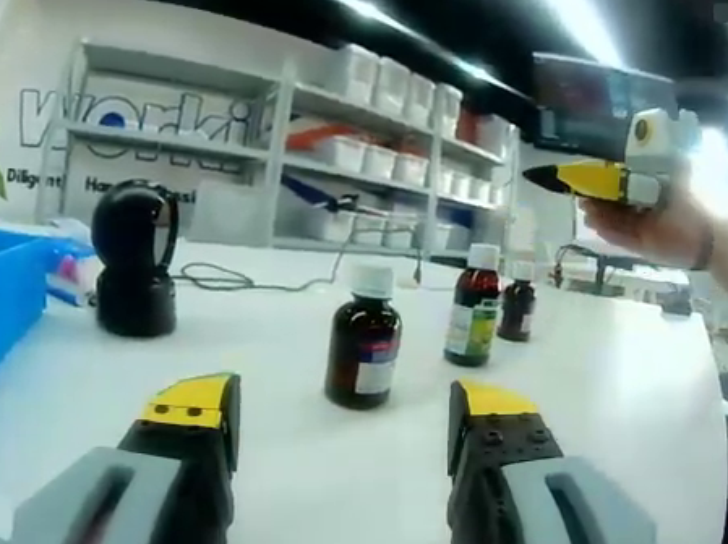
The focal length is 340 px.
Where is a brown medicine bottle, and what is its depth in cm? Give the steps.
Position in the image: (367, 326)
Opposite edges: (331, 332), (398, 341)
Size in the image = √((398 - 331)² + (341 - 332)²) = 68 px
Real size ≈ 4.9 cm
Depth = focal length · real size / size in the image = 340 · 4.9 / 68 = 24.5 cm
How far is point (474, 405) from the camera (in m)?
0.094
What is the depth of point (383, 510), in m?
0.130
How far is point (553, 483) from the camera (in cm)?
5.3
